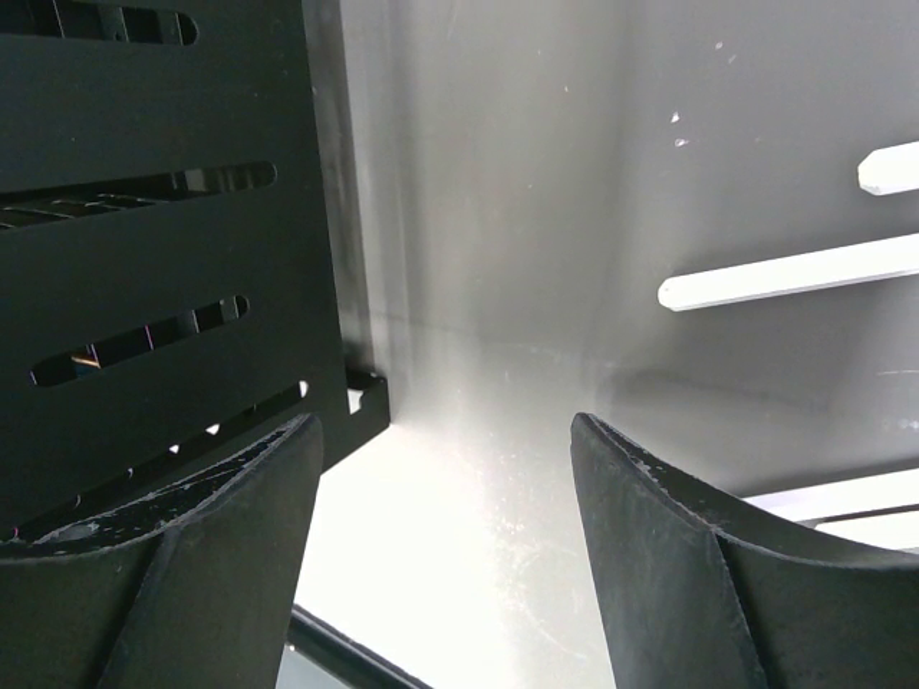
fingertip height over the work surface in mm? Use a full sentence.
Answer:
To bring its tips level with the work surface, the hand must descend 30 mm.
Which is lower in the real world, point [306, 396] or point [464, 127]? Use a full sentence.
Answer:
The one that's lower is point [464, 127].
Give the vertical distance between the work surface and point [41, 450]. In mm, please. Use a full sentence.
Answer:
Measured up from the work surface, point [41, 450] is at 103 mm.
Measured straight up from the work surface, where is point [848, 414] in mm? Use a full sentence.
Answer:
Point [848, 414] is 0 mm above the work surface.
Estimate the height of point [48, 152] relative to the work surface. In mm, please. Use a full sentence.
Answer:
Relative to the work surface, the height of point [48, 152] is 85 mm.
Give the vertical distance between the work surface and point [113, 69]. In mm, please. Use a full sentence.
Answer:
Relative to the work surface, the height of point [113, 69] is 70 mm.
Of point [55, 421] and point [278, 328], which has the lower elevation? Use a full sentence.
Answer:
Of point [55, 421] and point [278, 328], point [278, 328] is lower.
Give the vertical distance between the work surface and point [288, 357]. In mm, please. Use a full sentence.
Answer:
Point [288, 357] is 41 mm above the work surface.
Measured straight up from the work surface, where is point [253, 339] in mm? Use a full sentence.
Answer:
Measured up from the work surface, point [253, 339] is at 51 mm.
